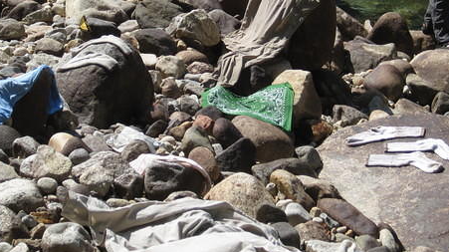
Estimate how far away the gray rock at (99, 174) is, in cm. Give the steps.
Endpoints: (82, 189), (123, 159)
Real size ≈ 25.8 cm
Size in the image = √((123 - 82)² + (189 - 159)²) = 51 px
Focal length ≈ 750 px
Depth = focal length · real size / size in the image = 750 · 25.8 / 51 = 379.4 cm
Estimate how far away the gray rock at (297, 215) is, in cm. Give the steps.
Endpoints: (290, 201), (302, 223)
Real size ≈ 13.0 cm
Size in the image = √((302 - 290)² + (223 - 201)²) = 25 px
Depth = focal length · real size / size in the image = 750 · 13.0 / 25 = 390.0 cm
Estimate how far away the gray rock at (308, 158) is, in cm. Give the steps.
Endpoints: (295, 148), (322, 168)
Real size ≈ 21.0 cm
Size in the image = √((322 - 295)² + (168 - 148)²) = 34 px
Depth = focal length · real size / size in the image = 750 · 21.0 / 34 = 463.2 cm
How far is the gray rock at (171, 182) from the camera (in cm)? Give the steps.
Endpoints: (143, 181), (208, 181)
Real size ≈ 33.6 cm
Size in the image = 208 - 143 = 65 px
Depth = focal length · real size / size in the image = 750 · 33.6 / 65 = 387.7 cm
